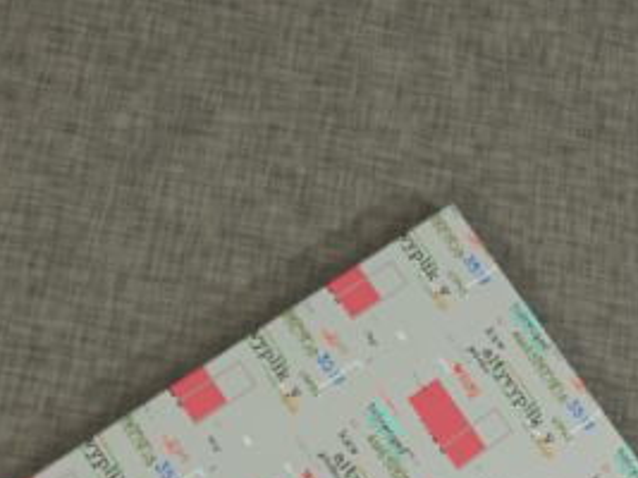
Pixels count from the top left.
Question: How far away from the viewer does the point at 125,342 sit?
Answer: 402 mm

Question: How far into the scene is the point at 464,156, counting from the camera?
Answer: 431 mm

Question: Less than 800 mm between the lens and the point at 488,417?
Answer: Yep

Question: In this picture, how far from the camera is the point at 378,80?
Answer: 439 mm

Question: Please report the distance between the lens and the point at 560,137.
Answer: 436 mm

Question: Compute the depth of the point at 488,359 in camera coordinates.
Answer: 392 mm

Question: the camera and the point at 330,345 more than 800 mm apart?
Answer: Nope

